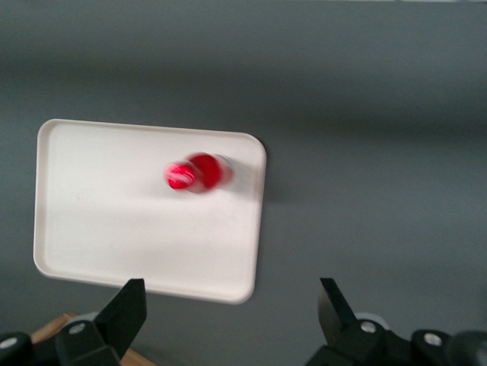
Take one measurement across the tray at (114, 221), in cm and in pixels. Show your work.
Real size ≈ 38.7 cm
Edges: (35, 199), (260, 220)
Apparent size = sqrt((260 - 35)^2 + (220 - 199)^2) = 226 px
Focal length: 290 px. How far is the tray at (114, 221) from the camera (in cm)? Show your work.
Distance = focal length * real size / apparent size = 290 * 38.7 / 226 = 49.7 cm
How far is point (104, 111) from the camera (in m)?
0.481
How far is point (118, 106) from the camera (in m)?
0.479
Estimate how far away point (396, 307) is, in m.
0.461
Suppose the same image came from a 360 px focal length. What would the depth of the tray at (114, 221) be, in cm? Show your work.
Distance = focal length * real size / apparent size = 360 * 38.7 / 226 = 61.6 cm
